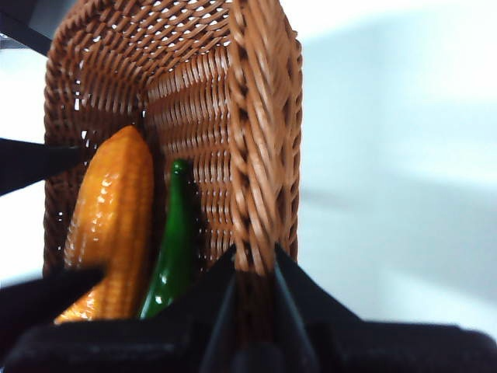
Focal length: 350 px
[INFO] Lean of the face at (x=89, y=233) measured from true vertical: 73°
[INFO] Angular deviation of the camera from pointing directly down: 33°
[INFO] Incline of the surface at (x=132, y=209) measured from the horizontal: 79°
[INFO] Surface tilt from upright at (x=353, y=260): 90°
